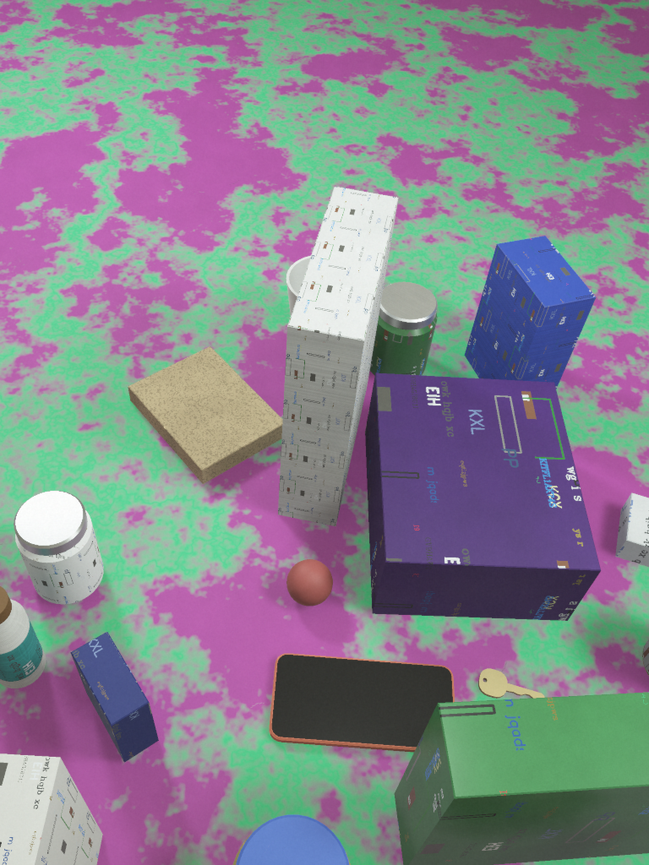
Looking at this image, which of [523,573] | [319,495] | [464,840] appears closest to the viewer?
[464,840]

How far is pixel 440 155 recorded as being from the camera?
1.266m

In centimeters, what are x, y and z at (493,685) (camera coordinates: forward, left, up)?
(71.0, -15.0, -22.4)

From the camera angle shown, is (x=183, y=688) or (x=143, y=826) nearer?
(x=143, y=826)

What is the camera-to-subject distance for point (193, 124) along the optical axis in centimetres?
127.0

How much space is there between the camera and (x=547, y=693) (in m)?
0.712

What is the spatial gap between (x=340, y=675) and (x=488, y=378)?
15.83 inches

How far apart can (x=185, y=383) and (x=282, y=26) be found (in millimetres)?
952

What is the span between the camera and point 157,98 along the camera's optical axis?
1.313 metres

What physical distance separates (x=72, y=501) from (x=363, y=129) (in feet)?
2.847

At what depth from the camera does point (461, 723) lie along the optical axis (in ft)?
1.612

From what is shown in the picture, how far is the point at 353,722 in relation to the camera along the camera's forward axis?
675 mm

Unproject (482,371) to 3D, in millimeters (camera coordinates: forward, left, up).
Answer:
(942, -186, 72)

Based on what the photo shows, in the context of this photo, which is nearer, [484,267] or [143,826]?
[143,826]

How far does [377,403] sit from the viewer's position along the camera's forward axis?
0.791 m

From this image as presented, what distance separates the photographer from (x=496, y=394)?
0.809 meters

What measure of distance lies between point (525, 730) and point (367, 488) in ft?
1.243

